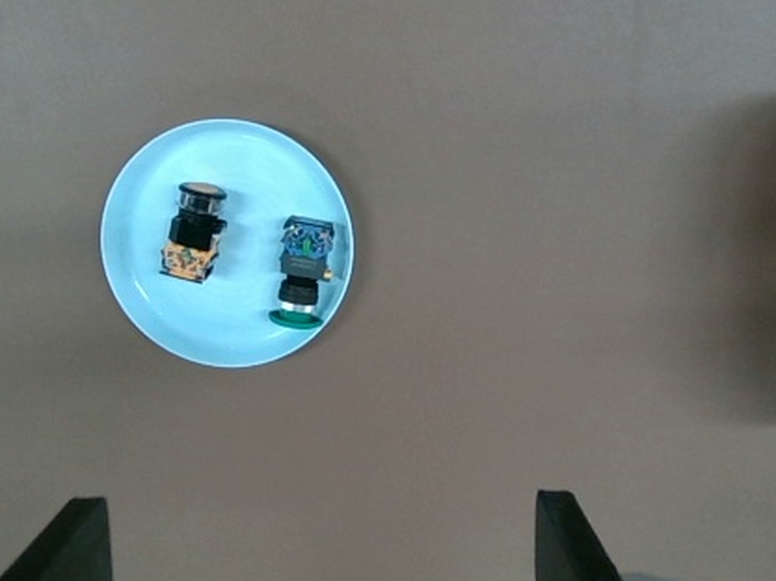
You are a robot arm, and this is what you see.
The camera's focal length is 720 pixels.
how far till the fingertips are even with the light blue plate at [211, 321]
38.4 centimetres
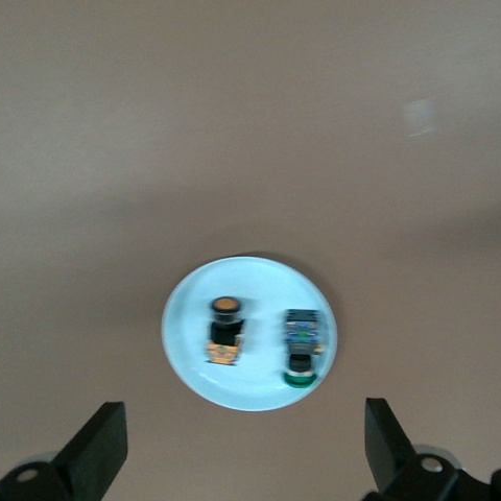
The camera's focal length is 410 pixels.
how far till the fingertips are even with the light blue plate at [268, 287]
26.9 centimetres
